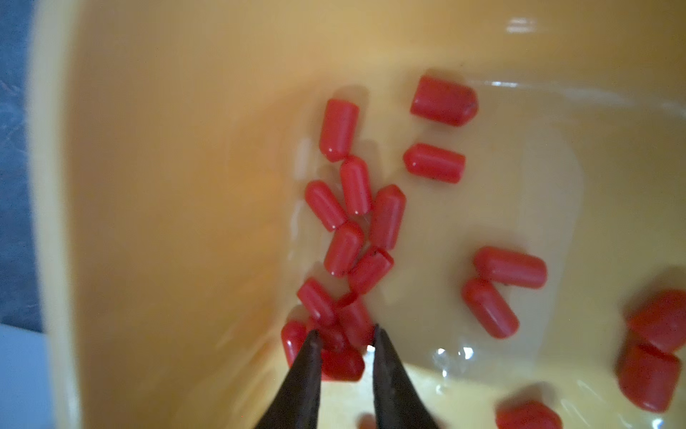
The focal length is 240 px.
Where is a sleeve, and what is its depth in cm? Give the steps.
Position in the image: (342, 365)
Edges: (343, 349), (343, 381)
Size in pixels = 381 - 349 = 32 px
Real size ≈ 1.2 cm
Depth = focal length * real size / size in pixels = 240 * 1.2 / 32 = 9.0 cm
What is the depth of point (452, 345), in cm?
8.9
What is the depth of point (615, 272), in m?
0.076
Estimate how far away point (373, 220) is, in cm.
8.2
